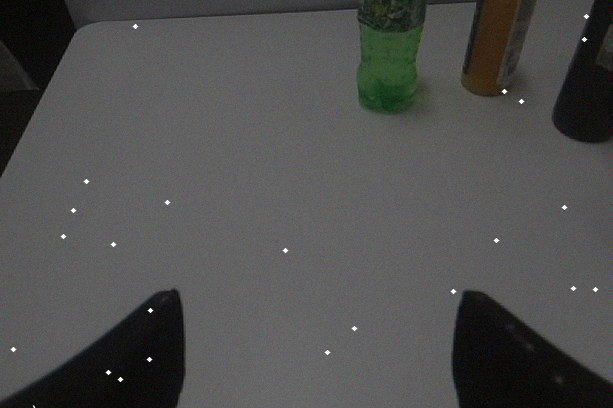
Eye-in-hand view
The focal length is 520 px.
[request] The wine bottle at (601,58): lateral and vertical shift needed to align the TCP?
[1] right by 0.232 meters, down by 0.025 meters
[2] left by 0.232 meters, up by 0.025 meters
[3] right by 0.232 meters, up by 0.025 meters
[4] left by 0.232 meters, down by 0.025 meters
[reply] 3
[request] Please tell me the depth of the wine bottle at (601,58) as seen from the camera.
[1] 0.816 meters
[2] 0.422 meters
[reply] 2
